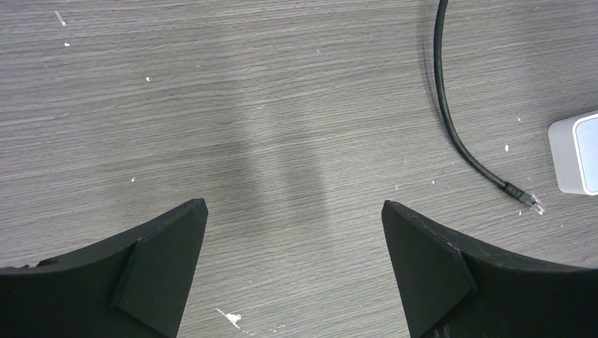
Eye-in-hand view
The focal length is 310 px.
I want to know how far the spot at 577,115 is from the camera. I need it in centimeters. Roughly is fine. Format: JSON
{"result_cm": 29}

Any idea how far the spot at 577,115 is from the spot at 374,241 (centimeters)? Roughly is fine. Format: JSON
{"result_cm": 23}

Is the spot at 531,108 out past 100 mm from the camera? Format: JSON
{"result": true}

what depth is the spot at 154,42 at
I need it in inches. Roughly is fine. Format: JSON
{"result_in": 9}

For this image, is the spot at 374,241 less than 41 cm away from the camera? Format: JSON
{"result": true}

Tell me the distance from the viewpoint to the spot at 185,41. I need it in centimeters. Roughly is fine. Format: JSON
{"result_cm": 22}

